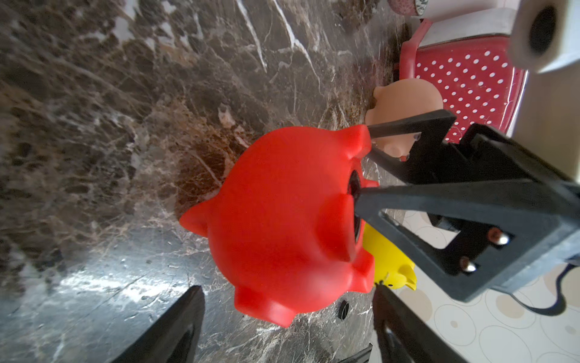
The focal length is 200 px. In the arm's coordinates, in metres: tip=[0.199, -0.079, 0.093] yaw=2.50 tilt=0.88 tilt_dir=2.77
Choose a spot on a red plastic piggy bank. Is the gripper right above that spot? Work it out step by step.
Red plastic piggy bank: pixel (281, 227)
Where the gripper would land: (278, 290)
Offset right in the picture ~ 0.006 m
Offset up in the picture ~ 0.027 m
Picture right, in the arm's axes = (cos(yaw), sin(yaw)) = (cos(2.50), sin(2.50)) = (-0.801, 0.598)
Picture up, in the arm's axes = (-sin(yaw), cos(yaw)) = (-0.598, -0.801)
Move = offset right * picture right + offset up * picture up = 0.006 * (-0.801, 0.598) + 0.027 * (-0.598, -0.801) = (-0.021, -0.018) m
Goal = tip + move = (0.199, -0.079) + (-0.021, -0.018) = (0.178, -0.097) m
Length of the move = sqrt((-0.021)**2 + (-0.018)**2) = 0.028 m
Lined up (within 0.02 m)? 0.028 >= 0.02, so no
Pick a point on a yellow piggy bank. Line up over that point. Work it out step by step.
Yellow piggy bank: pixel (393, 265)
Where the gripper would land: (278, 290)
Offset right in the picture ~ 0.299 m
Offset up in the picture ~ -0.156 m, after correcting for the viewing angle (in raw pixels, the point is above the landing spot)
Picture right, in the arm's axes = (cos(yaw), sin(yaw)) = (cos(2.50), sin(2.50)) = (-0.801, 0.598)
Picture up, in the arm's axes = (-sin(yaw), cos(yaw)) = (-0.598, -0.801)
Move = offset right * picture right + offset up * picture up = 0.299 * (-0.801, 0.598) + (-0.156) * (-0.598, -0.801) = (-0.146, 0.304) m
Goal = tip + move = (0.199, -0.079) + (-0.146, 0.304) = (0.053, 0.225) m
Length of the move = sqrt((-0.146)**2 + 0.304**2) = 0.337 m
Lined up to begin with (within 0.02 m)? 0.337 >= 0.02, so no
